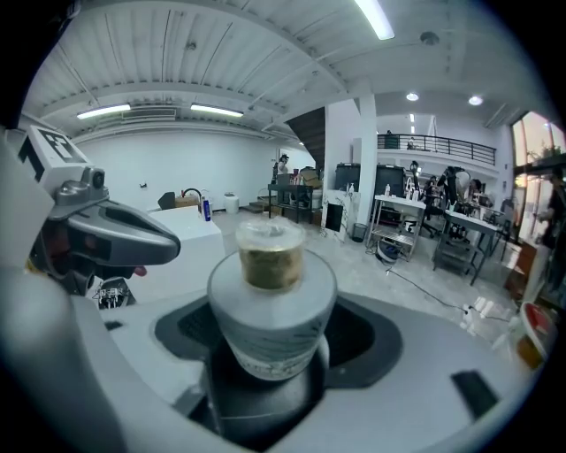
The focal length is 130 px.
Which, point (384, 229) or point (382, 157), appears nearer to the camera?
point (384, 229)

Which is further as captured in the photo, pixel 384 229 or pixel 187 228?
pixel 384 229

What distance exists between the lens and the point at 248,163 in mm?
4215

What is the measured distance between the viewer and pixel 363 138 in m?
1.77

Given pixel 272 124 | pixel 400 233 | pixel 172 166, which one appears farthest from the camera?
pixel 272 124

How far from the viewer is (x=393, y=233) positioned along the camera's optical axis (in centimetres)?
171.2

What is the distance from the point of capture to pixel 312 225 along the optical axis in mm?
2903

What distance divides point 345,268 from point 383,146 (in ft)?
26.79

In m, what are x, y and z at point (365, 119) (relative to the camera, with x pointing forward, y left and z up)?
(1.644, -1.483, 1.798)

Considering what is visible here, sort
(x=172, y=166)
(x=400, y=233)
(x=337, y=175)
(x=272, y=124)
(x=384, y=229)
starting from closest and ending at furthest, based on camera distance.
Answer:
(x=400, y=233)
(x=384, y=229)
(x=337, y=175)
(x=172, y=166)
(x=272, y=124)

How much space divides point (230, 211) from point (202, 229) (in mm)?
3118

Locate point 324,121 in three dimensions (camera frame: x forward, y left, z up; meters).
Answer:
(2.754, -1.172, 2.617)

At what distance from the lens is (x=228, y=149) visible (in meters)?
3.69

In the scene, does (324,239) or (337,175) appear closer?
(324,239)

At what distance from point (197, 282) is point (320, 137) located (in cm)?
428.4

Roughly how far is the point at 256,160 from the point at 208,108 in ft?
8.08

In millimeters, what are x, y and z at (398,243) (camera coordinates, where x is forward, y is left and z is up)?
(1627, -1853, -274)

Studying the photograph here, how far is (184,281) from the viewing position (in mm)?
836

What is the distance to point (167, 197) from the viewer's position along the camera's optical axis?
2.27 metres

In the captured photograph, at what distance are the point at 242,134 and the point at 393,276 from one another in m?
4.98

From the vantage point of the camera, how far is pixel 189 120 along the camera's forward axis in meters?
2.62

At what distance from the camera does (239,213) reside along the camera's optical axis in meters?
3.99

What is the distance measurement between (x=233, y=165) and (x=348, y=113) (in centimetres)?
363.8
